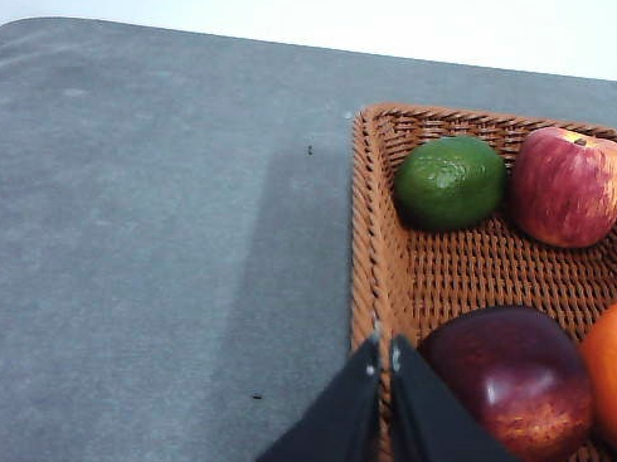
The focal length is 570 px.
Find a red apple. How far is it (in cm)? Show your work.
Location: (571, 176)
Edges: (555, 244), (581, 135)
Apparent span = sqrt((581 - 555)^2 + (244 - 135)^2) = 112 px
Physical span: about 6.9 cm
Distance from the camera = focal length * physical span / apparent span = 570 * 6.9 / 112 = 35.1 cm
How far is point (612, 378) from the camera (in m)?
0.219
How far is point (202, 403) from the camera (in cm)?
25.0
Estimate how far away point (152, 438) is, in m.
0.232
